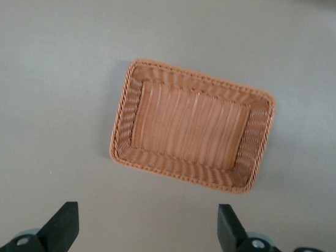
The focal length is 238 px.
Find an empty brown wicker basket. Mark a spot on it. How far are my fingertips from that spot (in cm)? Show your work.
Where the fingertips would meet: pixel (148, 217), depth ~ 16.4 cm
Empty brown wicker basket: pixel (198, 80), depth ~ 52.5 cm
Forward = object depth - fingertip depth = 52.5 - 16.4 = 36.1 cm
Right of the fingertips ~ 8.8 cm
Down from the fingertips ~ -16.8 cm
Distance = sqrt(forward**2 + right**2 + down**2) = sqrt(36.1**2 + 8.8**2 + (-16.8)**2) = 40.8 cm
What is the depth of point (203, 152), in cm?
59.9
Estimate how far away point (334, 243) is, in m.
0.632
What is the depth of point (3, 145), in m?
0.597
